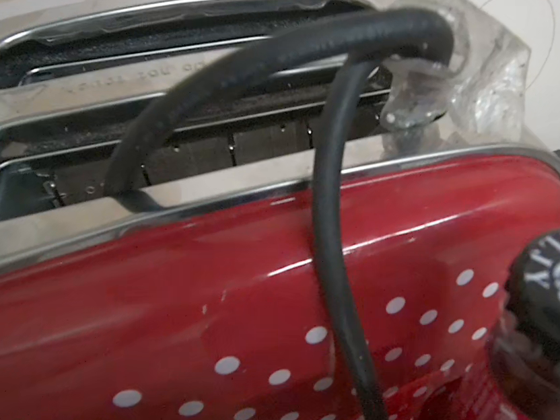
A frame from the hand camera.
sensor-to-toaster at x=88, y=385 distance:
118 mm.
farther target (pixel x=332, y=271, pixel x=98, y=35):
Pixel x=98, y=35.
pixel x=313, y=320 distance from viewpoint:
121 mm.
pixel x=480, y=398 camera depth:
89 mm.
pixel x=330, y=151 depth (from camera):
102 mm.
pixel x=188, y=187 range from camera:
122 mm.
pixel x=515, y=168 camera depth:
128 mm.
